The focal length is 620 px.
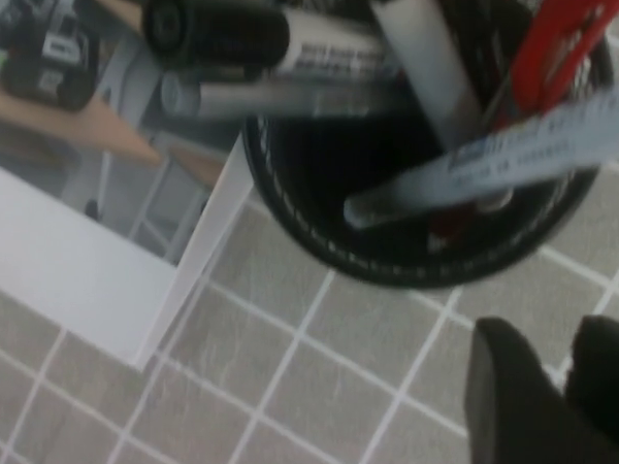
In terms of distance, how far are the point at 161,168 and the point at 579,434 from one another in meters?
0.207

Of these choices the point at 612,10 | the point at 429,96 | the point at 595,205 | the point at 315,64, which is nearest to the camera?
the point at 612,10

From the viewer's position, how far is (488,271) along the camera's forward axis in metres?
0.156

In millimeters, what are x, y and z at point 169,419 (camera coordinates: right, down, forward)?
(-62, 84, 278)

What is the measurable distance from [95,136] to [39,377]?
118 millimetres

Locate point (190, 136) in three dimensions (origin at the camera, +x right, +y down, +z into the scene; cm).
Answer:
(-4.9, -3.9, 25.4)

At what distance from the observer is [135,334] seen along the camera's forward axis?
10.44 inches

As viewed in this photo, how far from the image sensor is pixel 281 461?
0.880 feet

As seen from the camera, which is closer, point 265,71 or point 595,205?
point 265,71

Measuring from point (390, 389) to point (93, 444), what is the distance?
13.9 cm

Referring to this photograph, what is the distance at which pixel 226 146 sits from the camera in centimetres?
25.2

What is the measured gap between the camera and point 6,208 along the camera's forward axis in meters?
0.272

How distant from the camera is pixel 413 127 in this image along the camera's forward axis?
8.16 inches

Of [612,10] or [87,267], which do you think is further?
[87,267]

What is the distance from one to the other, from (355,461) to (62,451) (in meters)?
0.137

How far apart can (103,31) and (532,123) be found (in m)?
0.188

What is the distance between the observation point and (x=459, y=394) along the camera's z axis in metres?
0.253

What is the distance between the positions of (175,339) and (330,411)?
7.5 cm

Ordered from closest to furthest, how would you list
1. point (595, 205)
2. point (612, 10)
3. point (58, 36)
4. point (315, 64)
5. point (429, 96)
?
point (612, 10) < point (315, 64) < point (429, 96) < point (595, 205) < point (58, 36)

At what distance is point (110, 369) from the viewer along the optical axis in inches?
11.14

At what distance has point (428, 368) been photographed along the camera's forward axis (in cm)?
25.5

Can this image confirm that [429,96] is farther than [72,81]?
No

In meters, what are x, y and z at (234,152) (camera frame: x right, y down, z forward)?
(-0.030, -0.033, 0.254)
